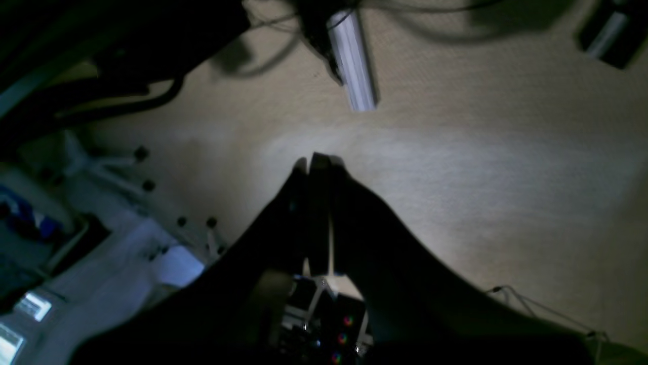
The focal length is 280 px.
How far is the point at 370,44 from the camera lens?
624 millimetres

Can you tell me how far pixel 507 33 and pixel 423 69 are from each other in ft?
0.537

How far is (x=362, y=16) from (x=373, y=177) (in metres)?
0.482

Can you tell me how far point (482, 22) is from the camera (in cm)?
52.9

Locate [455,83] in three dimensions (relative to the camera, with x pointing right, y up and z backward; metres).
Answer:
(0.297, 0.225, -0.626)

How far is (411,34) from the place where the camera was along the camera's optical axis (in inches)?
23.03

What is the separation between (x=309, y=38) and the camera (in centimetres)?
67.0

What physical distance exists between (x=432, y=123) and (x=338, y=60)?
11.22 inches

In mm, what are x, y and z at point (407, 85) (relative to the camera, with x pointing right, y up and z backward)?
(200, 233, -666)

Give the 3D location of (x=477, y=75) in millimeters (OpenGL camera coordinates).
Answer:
(331, 233, -599)

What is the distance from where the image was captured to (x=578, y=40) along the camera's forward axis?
499 mm

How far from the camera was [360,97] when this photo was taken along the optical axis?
28.44 inches

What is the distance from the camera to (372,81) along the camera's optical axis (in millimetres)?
684

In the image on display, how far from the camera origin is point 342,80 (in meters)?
0.717

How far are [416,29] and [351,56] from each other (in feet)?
0.492

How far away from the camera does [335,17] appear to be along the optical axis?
604 mm

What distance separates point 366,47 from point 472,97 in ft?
0.876
